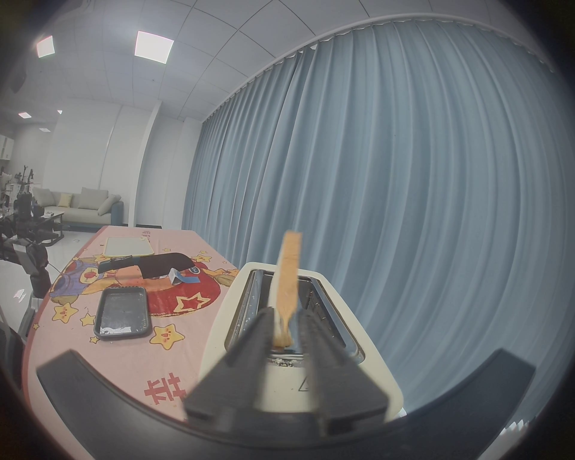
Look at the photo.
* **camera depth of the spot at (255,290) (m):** 0.16
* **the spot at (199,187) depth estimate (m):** 2.64
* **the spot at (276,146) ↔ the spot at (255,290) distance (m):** 1.25
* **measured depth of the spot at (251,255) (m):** 1.28
